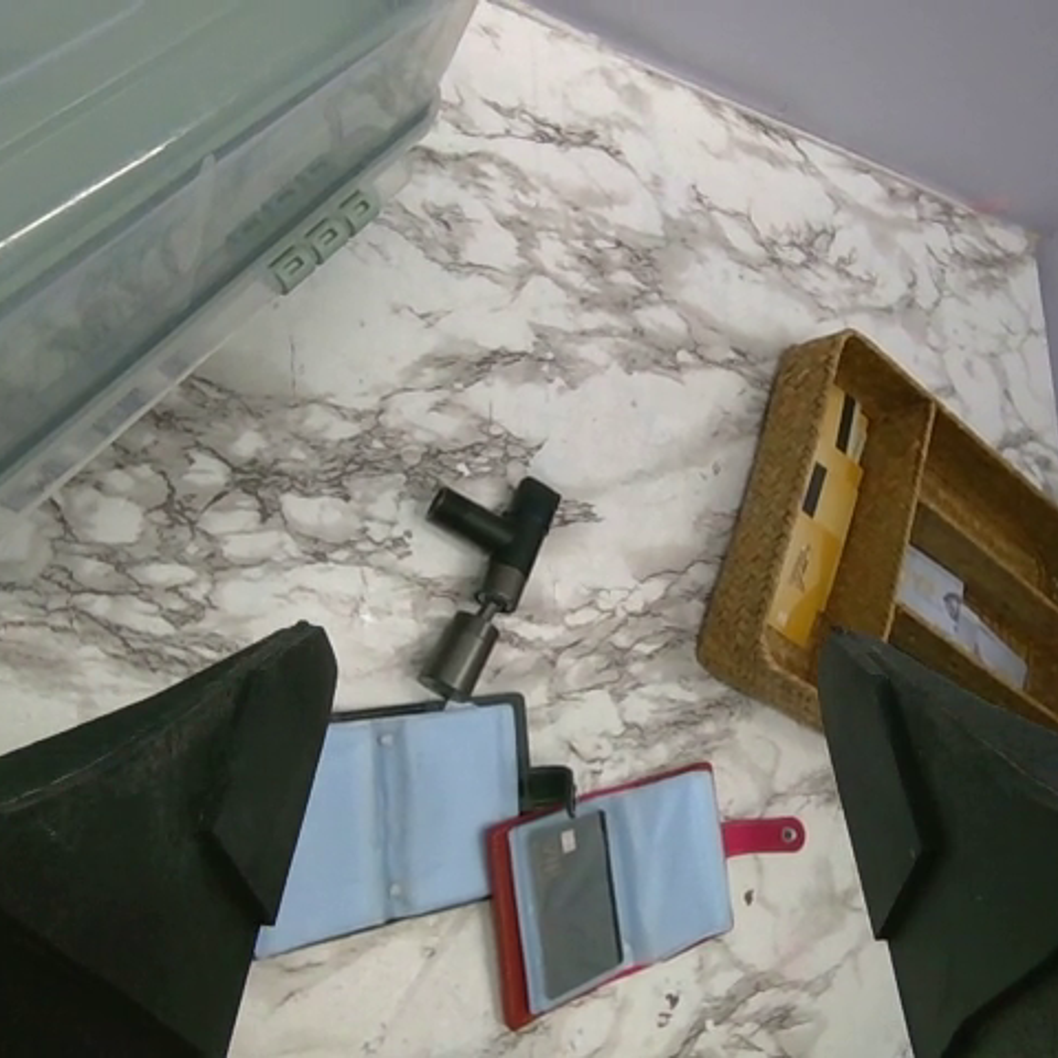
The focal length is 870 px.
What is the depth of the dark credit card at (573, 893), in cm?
46.9
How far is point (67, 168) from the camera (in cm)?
19.6
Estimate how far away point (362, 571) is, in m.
0.44
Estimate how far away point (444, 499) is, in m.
0.45
